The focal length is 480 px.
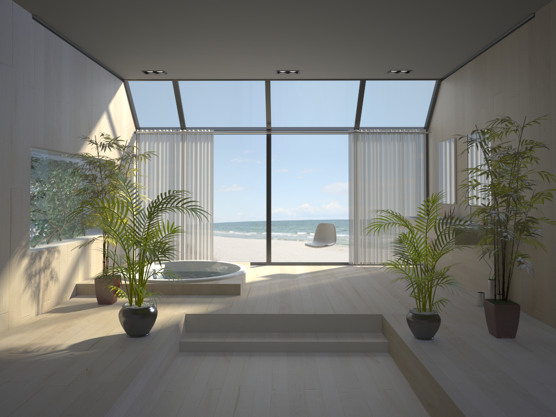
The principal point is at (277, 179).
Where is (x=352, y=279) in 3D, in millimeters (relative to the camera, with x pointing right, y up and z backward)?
(968, -1299, -6231)

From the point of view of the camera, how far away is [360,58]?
5.81 m

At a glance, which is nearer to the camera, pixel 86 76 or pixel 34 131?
pixel 34 131

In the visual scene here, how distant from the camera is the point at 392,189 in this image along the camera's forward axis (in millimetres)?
7419

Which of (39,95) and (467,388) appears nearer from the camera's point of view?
(467,388)

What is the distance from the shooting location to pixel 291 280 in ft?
20.3

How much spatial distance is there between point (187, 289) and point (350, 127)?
3704 mm

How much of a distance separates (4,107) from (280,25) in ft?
8.35

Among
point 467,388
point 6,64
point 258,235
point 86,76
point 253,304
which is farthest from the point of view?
point 258,235

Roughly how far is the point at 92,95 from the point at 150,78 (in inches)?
48.0

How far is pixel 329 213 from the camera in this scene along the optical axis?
58.0 feet

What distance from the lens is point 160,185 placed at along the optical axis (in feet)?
24.4

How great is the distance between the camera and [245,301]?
198 inches

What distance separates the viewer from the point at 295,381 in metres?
3.55

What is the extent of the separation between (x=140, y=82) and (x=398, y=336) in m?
14.6

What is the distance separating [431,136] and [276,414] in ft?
17.5

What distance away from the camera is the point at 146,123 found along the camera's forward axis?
1657 centimetres

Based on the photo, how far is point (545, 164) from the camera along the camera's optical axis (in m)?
4.17

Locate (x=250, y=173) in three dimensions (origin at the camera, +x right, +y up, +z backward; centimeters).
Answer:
(-103, 23, -1773)

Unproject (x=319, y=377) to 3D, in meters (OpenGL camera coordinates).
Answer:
(0.31, -1.50, -3.63)

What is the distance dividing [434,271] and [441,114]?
363cm

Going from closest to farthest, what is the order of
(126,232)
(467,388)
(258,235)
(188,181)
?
1. (467,388)
2. (126,232)
3. (188,181)
4. (258,235)
